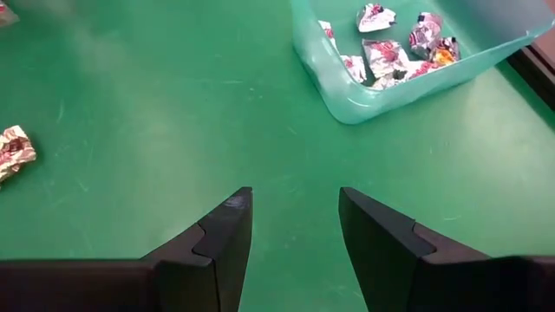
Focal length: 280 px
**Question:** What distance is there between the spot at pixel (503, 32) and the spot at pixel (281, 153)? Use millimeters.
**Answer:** roughly 228 millimeters

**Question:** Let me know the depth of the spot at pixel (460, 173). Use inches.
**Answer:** roughly 9.4 inches

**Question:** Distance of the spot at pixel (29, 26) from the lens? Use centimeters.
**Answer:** roughly 25.9 centimeters

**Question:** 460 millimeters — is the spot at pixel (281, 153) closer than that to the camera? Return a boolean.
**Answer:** true

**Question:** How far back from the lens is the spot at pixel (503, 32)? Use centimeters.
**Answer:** roughly 25.1 centimeters

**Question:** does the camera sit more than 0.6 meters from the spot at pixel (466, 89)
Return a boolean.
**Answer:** false

